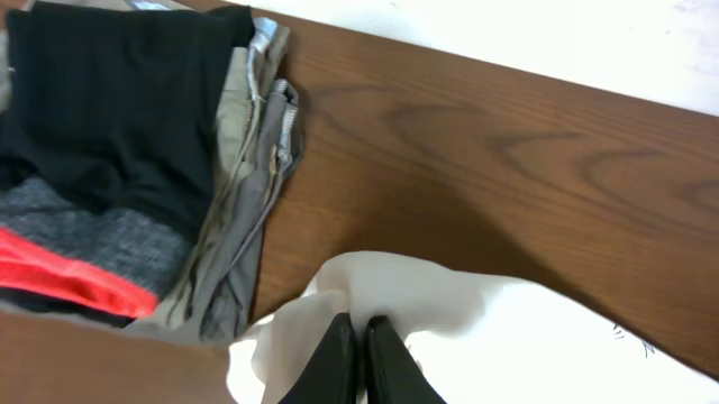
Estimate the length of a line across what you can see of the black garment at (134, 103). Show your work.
Actual size ≈ 15.4 cm
Edge pixels: (12, 73), (213, 123)
Apparent size = sqrt((213 - 12)^2 + (123 - 73)^2) = 207 px
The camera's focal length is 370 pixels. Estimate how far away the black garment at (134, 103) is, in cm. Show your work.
Depth = focal length * actual size / apparent size = 370 * 15.4 / 207 = 27.5 cm
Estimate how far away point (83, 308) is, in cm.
23.2
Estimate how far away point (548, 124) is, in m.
0.383
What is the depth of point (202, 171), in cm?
24.9
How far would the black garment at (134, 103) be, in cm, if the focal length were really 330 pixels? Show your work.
Depth = focal length * actual size / apparent size = 330 * 15.4 / 207 = 24.6 cm
